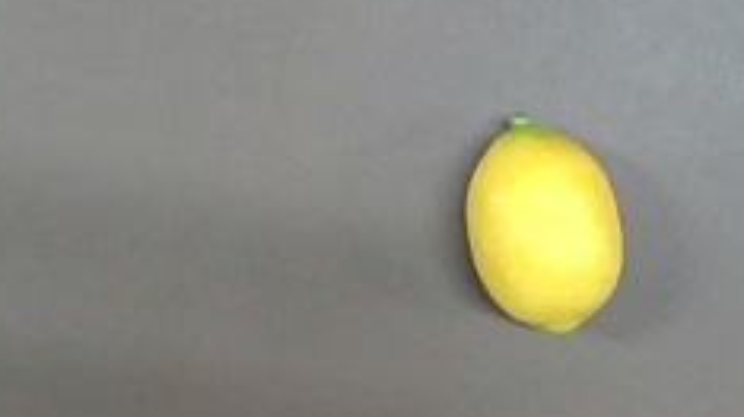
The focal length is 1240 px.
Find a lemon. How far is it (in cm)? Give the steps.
Pixel: (538, 198)
Edges: (478, 163), (608, 294)
Apparent span = sqrt((608 - 478)^2 + (294 - 163)^2) = 185 px
Physical span ≈ 7.6 cm
Distance from the camera = focal length * physical span / apparent span = 1240 * 7.6 / 185 = 50.9 cm
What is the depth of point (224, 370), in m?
0.577
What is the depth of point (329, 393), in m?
0.576
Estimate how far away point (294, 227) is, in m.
0.565
